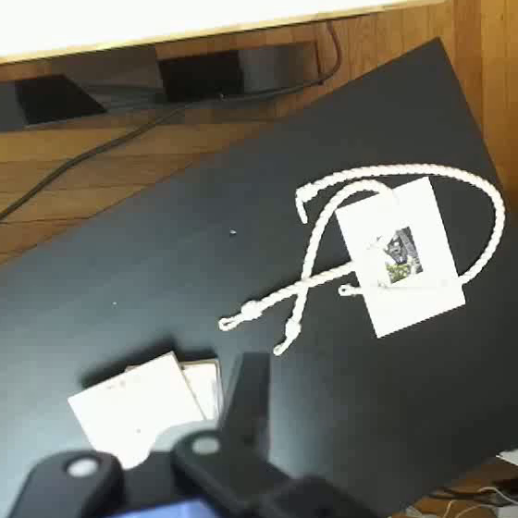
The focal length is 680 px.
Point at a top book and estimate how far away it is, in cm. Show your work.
Position in the image: (138, 405)
Endpoints: (88, 439), (189, 388)
Size in the image = sqrt((189 - 88)^2 + (439 - 388)^2) = 113 px
Real size: about 13.8 cm
Depth = focal length * real size / size in the image = 680 * 13.8 / 113 = 83.0 cm
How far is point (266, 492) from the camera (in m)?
0.10
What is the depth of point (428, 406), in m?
0.94
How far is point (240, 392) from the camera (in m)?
0.14
